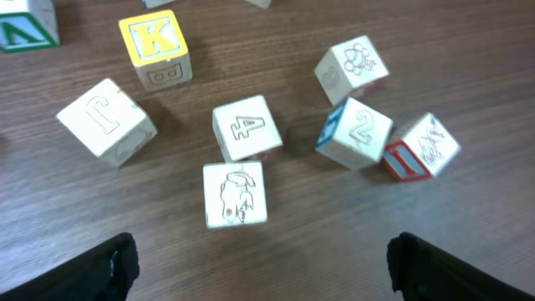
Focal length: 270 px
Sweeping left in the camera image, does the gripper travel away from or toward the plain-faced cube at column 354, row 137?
away from
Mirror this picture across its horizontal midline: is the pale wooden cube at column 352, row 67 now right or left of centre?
right
